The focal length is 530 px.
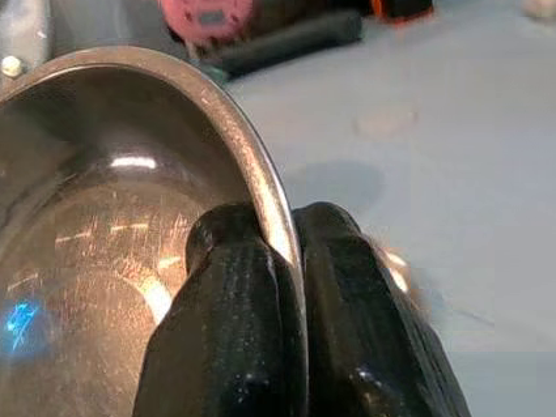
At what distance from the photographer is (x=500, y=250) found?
252mm

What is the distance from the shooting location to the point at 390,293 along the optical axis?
70 millimetres

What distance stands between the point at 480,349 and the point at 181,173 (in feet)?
0.449

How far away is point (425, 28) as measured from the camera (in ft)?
1.961

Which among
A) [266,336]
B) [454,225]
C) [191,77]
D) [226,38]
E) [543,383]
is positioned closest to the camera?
[266,336]

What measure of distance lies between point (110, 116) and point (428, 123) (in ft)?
0.958

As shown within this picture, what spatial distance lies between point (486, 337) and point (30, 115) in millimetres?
181

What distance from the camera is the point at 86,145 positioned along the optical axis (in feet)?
0.506

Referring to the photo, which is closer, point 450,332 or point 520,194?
point 450,332

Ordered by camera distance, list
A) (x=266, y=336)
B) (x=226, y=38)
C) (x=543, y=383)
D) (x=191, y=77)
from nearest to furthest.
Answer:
(x=266, y=336), (x=191, y=77), (x=543, y=383), (x=226, y=38)

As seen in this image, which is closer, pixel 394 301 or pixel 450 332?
pixel 394 301

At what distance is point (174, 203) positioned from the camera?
142 millimetres

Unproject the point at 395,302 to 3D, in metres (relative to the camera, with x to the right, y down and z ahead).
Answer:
(0.015, 0.012, 0.069)

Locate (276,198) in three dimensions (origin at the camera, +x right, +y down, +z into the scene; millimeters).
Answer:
(0, -2, 85)

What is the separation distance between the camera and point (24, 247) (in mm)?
164

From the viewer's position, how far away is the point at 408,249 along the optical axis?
270 mm

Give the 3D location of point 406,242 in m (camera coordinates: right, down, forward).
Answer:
(0.065, 0.017, 0.275)

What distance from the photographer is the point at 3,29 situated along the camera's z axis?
78.3 cm

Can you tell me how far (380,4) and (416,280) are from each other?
48.8 cm

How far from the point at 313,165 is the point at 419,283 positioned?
0.155 m

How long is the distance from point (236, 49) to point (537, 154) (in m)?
0.397

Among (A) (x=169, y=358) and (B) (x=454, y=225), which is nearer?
(A) (x=169, y=358)

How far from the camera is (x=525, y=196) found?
28.3cm
